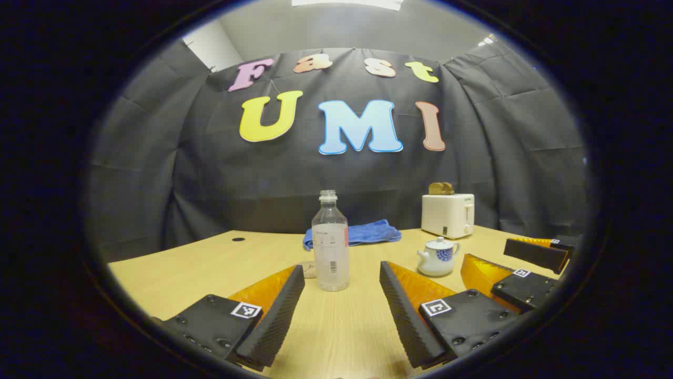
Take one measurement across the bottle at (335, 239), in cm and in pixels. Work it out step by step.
True size: about 6.1 cm
Edge pixels: (313, 241), (348, 239)
Apparent size = sqrt((348 - 313)^2 + (241 - 239)^2) = 35 px
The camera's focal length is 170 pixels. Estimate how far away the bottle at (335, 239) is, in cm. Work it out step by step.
Distance = focal length * true size / apparent size = 170 * 6.1 / 35 = 29.6 cm
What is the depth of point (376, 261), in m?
0.413
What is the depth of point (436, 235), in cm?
57.2
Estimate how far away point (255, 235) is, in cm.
71.3
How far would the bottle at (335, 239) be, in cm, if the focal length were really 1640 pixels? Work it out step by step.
Distance = focal length * true size / apparent size = 1640 * 6.1 / 35 = 285.8 cm
